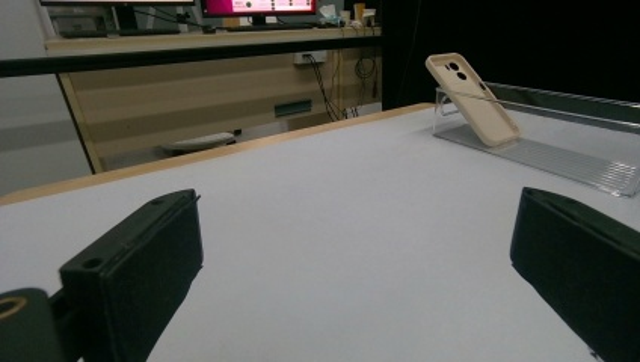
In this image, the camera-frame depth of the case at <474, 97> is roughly 45.2 cm.
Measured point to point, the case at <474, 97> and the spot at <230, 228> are 37.0 cm apart.
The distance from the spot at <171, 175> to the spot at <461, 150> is 38.7 cm.
